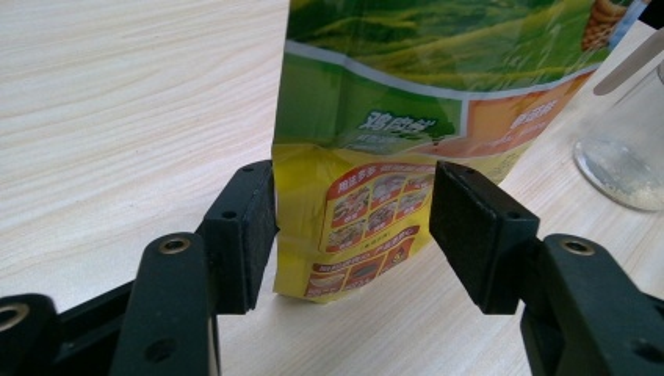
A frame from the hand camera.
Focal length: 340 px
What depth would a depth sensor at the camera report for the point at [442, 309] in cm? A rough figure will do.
18
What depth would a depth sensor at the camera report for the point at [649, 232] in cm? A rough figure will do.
24
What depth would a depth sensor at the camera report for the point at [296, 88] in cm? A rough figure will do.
7
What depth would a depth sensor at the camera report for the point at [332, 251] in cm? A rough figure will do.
12
